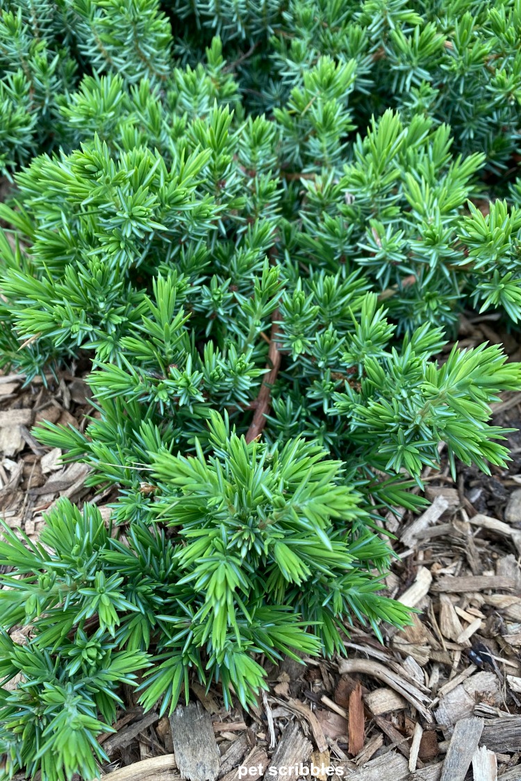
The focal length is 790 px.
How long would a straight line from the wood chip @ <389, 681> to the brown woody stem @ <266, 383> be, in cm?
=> Roughly 22.0 centimeters.
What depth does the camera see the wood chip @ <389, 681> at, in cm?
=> Roughly 53.9 centimeters.
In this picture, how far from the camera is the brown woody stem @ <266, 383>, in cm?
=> Roughly 55.3 centimeters.
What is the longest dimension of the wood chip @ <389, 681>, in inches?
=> Roughly 2.9 inches.
